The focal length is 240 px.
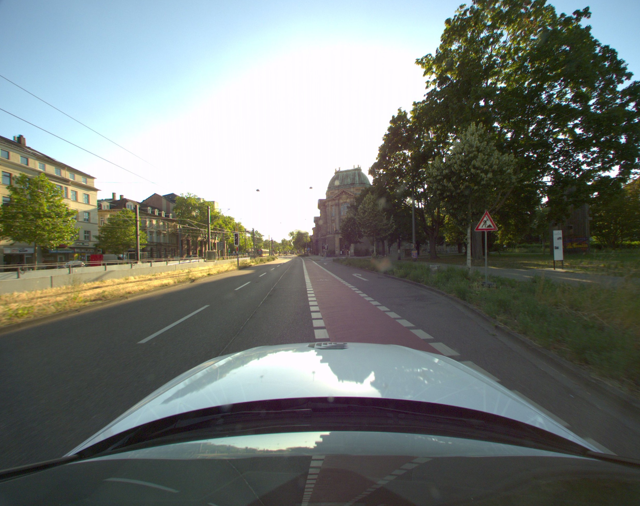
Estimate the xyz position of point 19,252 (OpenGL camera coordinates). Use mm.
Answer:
(-42800, -102, -33575)

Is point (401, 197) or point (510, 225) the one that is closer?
point (510, 225)

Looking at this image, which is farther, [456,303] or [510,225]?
[510,225]

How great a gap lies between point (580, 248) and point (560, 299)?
106 feet

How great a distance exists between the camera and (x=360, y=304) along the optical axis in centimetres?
690

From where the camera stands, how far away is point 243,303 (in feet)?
24.1

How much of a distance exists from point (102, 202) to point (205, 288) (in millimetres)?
69908

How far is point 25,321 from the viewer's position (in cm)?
507

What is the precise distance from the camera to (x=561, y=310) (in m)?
5.03

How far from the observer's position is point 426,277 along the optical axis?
10.5 metres

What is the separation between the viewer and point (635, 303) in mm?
3828

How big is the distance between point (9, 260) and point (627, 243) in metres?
89.8

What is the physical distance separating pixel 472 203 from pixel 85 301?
14814 millimetres

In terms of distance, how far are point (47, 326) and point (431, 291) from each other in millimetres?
10681

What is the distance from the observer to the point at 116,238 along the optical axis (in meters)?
46.2

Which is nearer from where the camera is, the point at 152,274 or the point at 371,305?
the point at 371,305

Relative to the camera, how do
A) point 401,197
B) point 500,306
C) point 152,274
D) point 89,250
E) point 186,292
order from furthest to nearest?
point 89,250
point 401,197
point 152,274
point 186,292
point 500,306

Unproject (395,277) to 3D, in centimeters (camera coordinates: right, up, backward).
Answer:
(407, -147, -1381)

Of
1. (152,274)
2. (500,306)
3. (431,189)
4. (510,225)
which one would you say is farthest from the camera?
(510,225)

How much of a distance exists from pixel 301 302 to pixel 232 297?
9.03ft

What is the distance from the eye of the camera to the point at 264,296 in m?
8.49

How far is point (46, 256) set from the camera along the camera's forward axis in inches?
1600

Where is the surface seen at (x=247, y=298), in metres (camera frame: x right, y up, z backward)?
(-2.61, -1.56, -8.12)
